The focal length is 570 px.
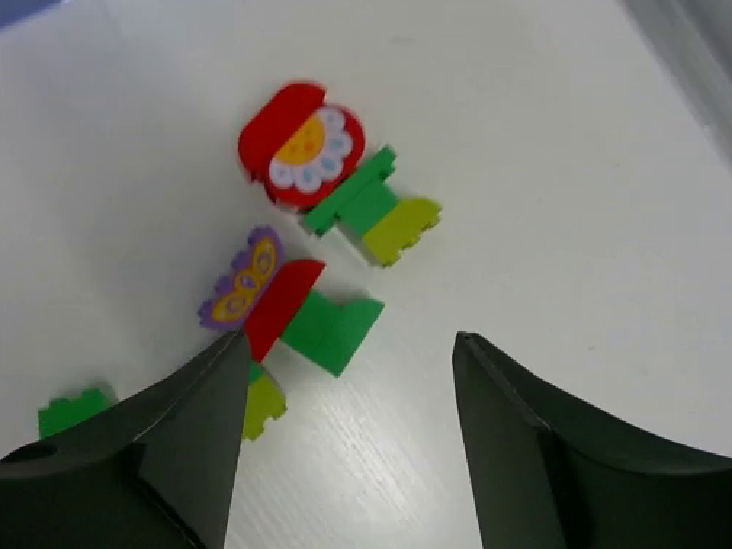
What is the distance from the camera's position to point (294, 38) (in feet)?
1.134

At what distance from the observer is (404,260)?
0.350 m

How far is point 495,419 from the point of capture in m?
0.107

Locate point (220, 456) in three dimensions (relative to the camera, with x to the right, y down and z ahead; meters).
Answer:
(-0.030, 0.037, 0.118)

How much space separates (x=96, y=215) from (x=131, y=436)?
10.57 inches

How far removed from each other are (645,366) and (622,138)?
0.153 m

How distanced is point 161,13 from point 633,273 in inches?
13.35

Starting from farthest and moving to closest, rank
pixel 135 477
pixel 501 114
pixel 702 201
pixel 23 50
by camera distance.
pixel 702 201 > pixel 501 114 > pixel 23 50 > pixel 135 477

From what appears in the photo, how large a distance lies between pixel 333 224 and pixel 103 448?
24.7 cm

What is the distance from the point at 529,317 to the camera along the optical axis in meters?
0.363

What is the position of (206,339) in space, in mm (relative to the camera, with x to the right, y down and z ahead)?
(-91, 37, 325)

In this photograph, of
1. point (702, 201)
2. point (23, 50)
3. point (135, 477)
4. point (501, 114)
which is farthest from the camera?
point (702, 201)

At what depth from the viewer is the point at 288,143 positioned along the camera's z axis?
0.309 metres

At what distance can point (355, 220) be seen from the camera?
0.314 metres

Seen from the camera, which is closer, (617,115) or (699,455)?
(699,455)

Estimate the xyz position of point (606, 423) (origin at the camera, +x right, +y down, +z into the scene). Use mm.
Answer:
(37, 23, 89)

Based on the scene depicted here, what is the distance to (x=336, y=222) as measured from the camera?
324mm

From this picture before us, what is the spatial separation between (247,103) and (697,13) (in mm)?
327

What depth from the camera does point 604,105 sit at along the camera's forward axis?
38.4 cm

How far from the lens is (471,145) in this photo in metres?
0.363

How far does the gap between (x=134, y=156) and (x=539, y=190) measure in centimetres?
25.0

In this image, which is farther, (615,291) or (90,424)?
(615,291)

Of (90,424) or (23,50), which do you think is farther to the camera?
(23,50)
